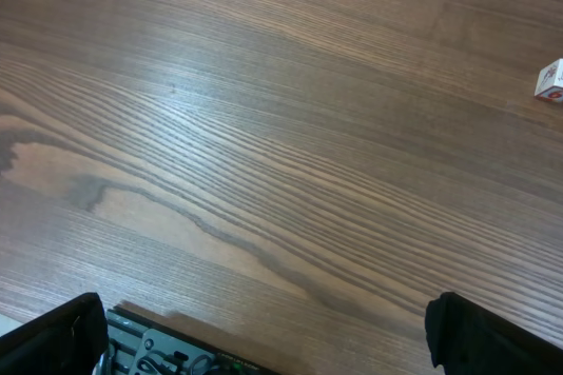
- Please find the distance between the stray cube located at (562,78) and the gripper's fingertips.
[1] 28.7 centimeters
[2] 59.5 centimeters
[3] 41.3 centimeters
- 3
